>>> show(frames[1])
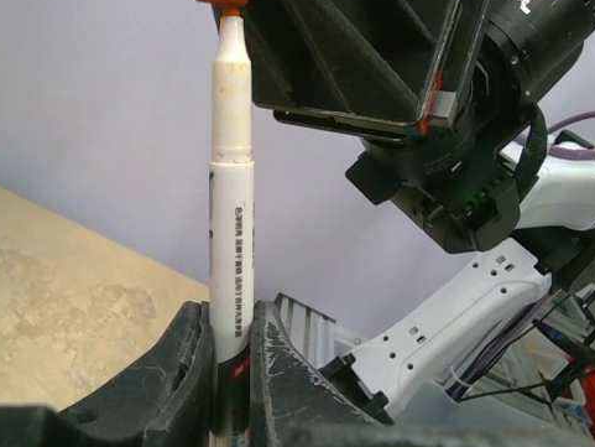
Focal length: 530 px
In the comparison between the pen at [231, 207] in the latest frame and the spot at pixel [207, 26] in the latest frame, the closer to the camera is the pen at [231, 207] in the latest frame.
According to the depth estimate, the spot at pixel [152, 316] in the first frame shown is 66 centimetres from the camera.
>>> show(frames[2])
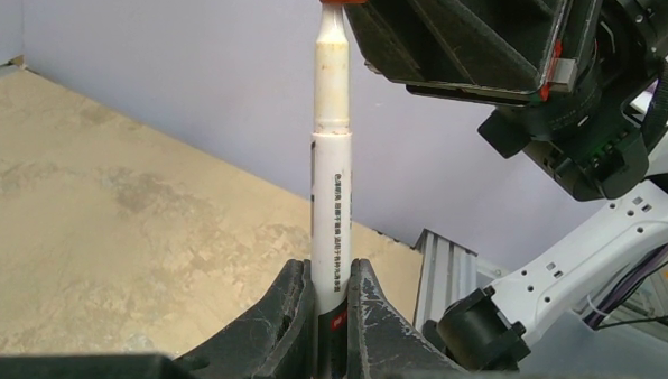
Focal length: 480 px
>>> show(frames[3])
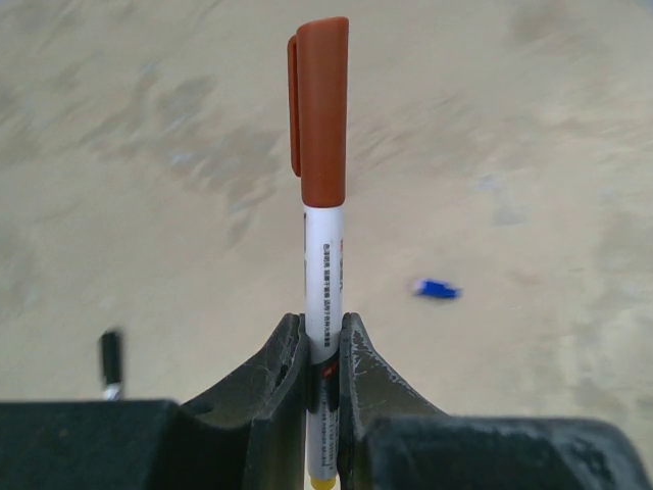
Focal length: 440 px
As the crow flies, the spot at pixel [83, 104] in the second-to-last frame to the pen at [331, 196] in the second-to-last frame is 77 centimetres.
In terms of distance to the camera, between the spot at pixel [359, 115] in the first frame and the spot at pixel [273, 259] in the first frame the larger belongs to the spot at pixel [273, 259] in the first frame.
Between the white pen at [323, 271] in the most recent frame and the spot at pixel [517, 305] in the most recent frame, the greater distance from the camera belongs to the spot at pixel [517, 305] in the most recent frame.
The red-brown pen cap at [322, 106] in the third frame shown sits 10 centimetres from the camera.
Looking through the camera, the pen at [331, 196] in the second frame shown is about 12 centimetres away.
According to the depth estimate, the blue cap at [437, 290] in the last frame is 37 centimetres from the camera.
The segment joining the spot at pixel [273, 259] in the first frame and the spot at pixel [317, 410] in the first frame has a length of 72 centimetres.
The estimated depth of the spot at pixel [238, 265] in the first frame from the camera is 12 centimetres.
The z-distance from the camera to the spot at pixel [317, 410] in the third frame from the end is 8 centimetres.
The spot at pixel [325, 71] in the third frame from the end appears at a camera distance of 14 centimetres.
